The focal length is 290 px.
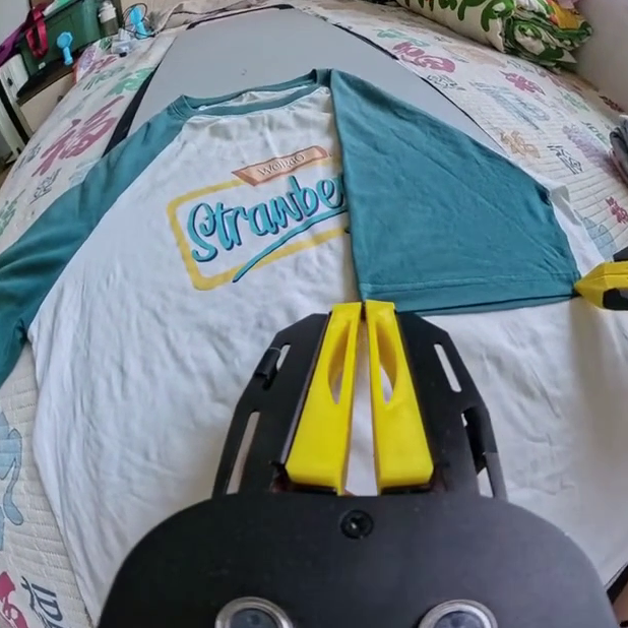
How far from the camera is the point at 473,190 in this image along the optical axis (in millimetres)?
346

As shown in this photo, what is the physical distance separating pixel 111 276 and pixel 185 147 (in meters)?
0.258

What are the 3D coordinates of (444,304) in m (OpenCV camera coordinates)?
(0.137, -0.010, 0.281)

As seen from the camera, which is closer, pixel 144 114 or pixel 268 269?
pixel 268 269

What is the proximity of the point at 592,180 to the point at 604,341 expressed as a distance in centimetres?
48.3

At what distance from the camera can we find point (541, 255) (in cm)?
29.6

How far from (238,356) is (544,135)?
0.837 meters

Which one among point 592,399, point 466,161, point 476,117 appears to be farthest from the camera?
point 476,117

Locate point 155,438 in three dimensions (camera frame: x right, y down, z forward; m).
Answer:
(-0.164, 0.124, 0.257)

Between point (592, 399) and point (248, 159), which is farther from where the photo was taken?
point (248, 159)

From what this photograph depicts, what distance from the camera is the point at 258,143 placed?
0.415 m

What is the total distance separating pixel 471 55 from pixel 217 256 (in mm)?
1309

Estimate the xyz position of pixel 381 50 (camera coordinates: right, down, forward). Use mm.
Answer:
(170, -818, 641)

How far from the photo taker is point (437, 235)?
0.316 m

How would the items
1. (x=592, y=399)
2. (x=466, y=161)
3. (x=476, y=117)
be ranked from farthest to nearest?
1. (x=476, y=117)
2. (x=466, y=161)
3. (x=592, y=399)

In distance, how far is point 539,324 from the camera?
0.865 feet

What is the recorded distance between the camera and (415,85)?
19.91 inches

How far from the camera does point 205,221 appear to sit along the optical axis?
356 mm

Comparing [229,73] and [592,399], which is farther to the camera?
[229,73]

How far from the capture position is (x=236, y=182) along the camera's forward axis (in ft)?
1.250

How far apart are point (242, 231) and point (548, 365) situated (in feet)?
1.295

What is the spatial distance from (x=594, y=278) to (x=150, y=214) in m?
0.605

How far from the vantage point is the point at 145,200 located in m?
0.385
